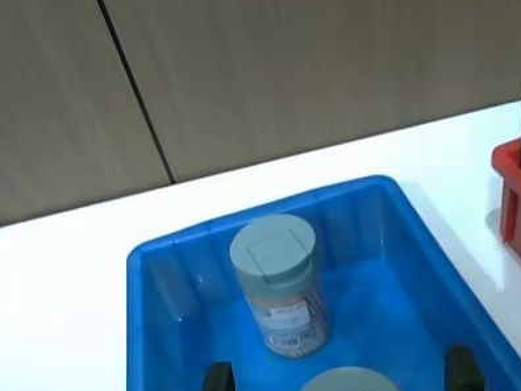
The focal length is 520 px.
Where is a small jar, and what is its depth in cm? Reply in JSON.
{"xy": [272, 250], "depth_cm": 28.7}
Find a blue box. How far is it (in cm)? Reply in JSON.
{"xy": [401, 303], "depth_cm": 34.9}
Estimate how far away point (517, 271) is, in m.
0.366
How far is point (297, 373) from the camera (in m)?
0.321
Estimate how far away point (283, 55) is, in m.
0.456
